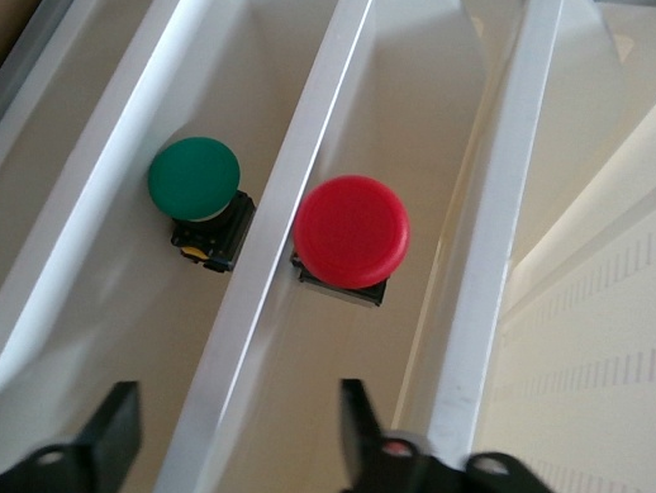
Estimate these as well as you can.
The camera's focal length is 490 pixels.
Suppose the green-capped button at 193,176 is centered in the frame; which way should the camera turn to center the red button at 350,232 instead, right or left? Answer: right
Suppose the red button at 350,232 stays put and the green-capped button at 193,176 gets nudged away from it. Seen from the camera, does the green-capped button at 193,176 slide left or right? Answer: left
